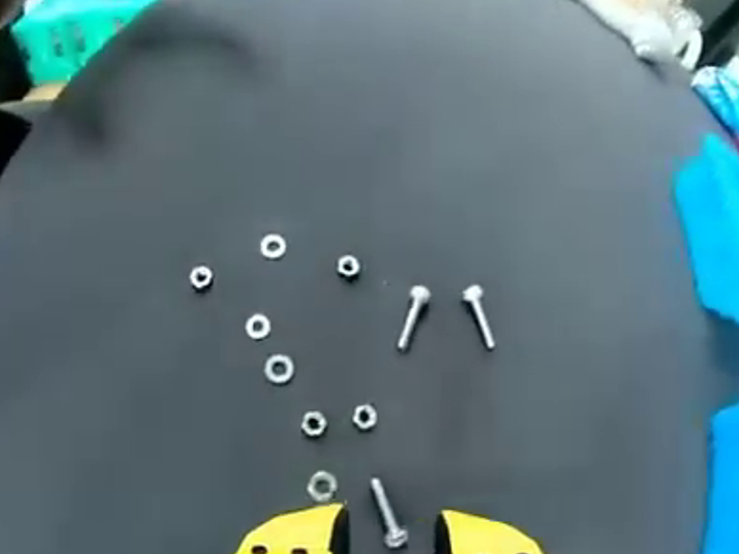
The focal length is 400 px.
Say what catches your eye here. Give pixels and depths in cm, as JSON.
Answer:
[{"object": "small silver screw", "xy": [389, 513], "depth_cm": 11.9}, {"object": "flat silver washer", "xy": [320, 484], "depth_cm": 12.2}, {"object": "dark grey tabletop", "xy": [528, 138], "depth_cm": 21.3}]

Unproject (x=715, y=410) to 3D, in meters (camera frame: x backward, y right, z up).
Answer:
(-0.165, 0.206, -0.074)

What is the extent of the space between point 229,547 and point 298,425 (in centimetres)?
5.0

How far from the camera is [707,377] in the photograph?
0.568 feet

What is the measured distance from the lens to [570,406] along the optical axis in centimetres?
14.9

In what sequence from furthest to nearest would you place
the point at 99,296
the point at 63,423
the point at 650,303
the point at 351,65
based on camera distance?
the point at 351,65 → the point at 650,303 → the point at 99,296 → the point at 63,423

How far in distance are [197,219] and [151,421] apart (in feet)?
0.263

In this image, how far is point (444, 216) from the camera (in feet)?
0.577

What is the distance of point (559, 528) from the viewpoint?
0.126 m

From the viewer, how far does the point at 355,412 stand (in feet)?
0.433

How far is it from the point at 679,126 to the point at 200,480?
0.455m

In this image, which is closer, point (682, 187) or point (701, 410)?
point (701, 410)

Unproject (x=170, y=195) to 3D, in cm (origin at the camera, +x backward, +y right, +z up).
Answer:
(-15.6, -8.5, 3.7)

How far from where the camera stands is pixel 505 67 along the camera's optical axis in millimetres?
243

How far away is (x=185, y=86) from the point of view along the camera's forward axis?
0.603ft

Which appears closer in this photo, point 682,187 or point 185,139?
point 185,139

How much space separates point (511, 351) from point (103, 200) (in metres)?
0.188

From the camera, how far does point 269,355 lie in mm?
137
